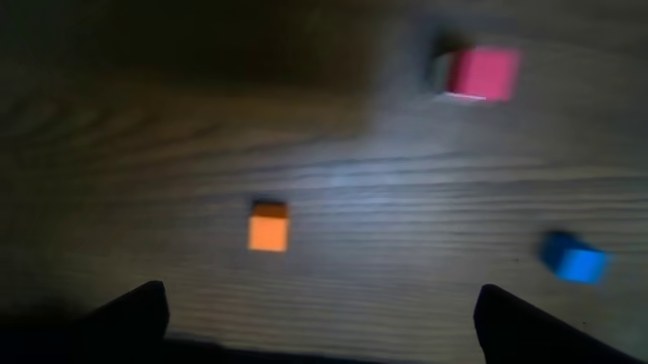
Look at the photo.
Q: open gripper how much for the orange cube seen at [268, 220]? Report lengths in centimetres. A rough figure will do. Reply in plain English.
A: Measured across, the orange cube seen at [268, 220] comes to 3 cm.
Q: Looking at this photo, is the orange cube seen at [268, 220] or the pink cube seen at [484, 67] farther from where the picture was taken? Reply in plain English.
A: For the orange cube seen at [268, 220] versus the pink cube seen at [484, 67], the deeper object is the orange cube.
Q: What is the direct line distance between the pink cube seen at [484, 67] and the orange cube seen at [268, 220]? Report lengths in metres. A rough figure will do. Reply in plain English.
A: The pink cube seen at [484, 67] and the orange cube seen at [268, 220] are 0.17 m apart.
